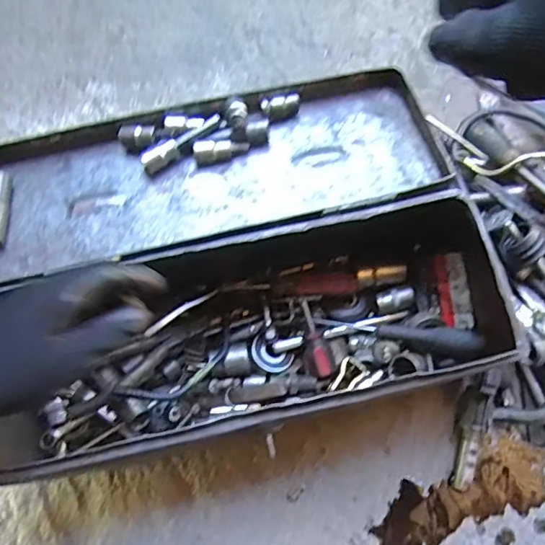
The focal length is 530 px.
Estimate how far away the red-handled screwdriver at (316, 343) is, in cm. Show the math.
Opposite edges: (301, 299), (327, 377)
Real size across the view ~ 8.3 cm
Size in the image = sqrt((327 - 301)**2 + (377 - 299)**2) = 82 px
Depth = focal length * real size / size in the image = 530 * 8.3 / 82 = 53.6 cm
